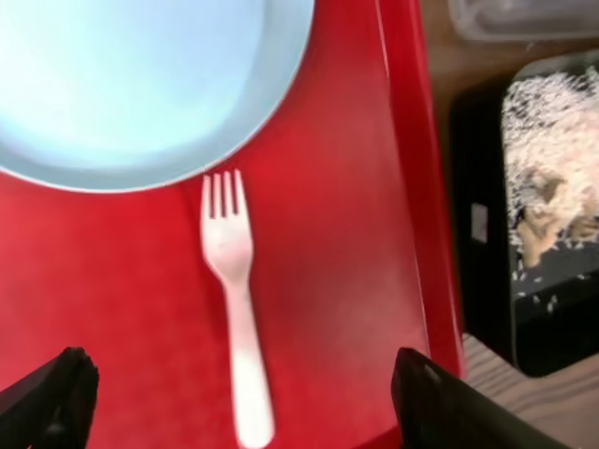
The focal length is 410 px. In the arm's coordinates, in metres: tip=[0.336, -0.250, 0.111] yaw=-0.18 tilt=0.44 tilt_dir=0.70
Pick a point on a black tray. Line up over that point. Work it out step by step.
Black tray: at (548, 322)
Spot straight below the gripper: (178, 264)
Error right in the picture ≈ 0.262 m
Error up in the picture ≈ -0.057 m
Picture right, in the arm's axes = (cos(yaw), sin(yaw)) = (cos(-0.18), sin(-0.18)) = (0.984, -0.179)
Picture up, in the arm's axes = (-sin(yaw), cos(yaw)) = (0.179, 0.984)
Move = error right * picture right + error up * picture up = 0.262 * (0.984, -0.179) + (-0.057) * (0.179, 0.984) = (0.248, -0.103) m
New position = tip + move = (0.336, -0.250) + (0.248, -0.103) = (0.584, -0.353) m
Distance to move = sqrt(0.248^2 + (-0.103)^2) = 0.269 m
Lined up already (within 0.02 m)? 0.269 >= 0.02, so no
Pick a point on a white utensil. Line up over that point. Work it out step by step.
White utensil: at (226, 236)
Spot straight below the gripper: (178, 264)
Error right in the picture ≈ 0.023 m
Error up in the picture ≈ 0.014 m
Picture right, in the arm's axes = (cos(yaw), sin(yaw)) = (cos(-0.18), sin(-0.18)) = (0.984, -0.179)
Picture up, in the arm's axes = (-sin(yaw), cos(yaw)) = (0.179, 0.984)
Move = error right * picture right + error up * picture up = 0.023 * (0.984, -0.179) + 0.014 * (0.179, 0.984) = (0.025, 0.010) m
New position = tip + move = (0.336, -0.250) + (0.025, 0.010) = (0.361, -0.240) m
Distance to move = sqrt(0.025^2 + 0.010^2) = 0.027 m
Lined up already (within 0.02 m)? 0.027 >= 0.02, so no
